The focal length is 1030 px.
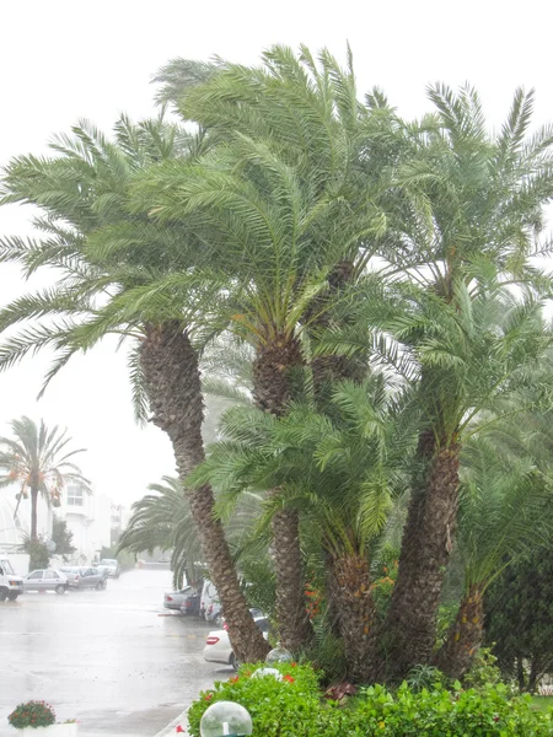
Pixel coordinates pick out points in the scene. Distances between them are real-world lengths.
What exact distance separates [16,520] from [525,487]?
63.4 meters

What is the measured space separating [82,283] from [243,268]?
2756 millimetres

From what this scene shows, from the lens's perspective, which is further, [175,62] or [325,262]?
[175,62]

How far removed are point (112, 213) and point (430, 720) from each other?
7816 millimetres

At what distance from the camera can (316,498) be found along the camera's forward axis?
39.4 feet

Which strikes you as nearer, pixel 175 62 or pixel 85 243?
pixel 85 243

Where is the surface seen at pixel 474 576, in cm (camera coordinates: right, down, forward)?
(250, 262, 1294)

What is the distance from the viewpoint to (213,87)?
1254 cm

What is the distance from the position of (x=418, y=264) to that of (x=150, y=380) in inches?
159

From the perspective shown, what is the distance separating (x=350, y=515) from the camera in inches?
492

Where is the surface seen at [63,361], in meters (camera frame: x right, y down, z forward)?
(-2.82, -0.09, 13.58)

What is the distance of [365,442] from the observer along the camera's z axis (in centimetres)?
1168

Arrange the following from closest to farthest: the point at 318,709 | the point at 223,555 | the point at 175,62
the point at 318,709
the point at 223,555
the point at 175,62

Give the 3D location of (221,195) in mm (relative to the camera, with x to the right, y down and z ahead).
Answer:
(-598, -1888, 11227)

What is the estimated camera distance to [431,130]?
535 inches

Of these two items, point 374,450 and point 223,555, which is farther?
point 223,555

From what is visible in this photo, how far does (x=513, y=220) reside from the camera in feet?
44.7

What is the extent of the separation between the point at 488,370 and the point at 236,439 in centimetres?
322

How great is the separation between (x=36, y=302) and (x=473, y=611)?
6.91 m

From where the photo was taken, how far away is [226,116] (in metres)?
13.2

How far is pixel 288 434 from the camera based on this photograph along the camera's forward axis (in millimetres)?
11477

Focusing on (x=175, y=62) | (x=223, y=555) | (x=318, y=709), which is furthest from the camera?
(x=175, y=62)

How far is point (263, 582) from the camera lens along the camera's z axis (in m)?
15.3
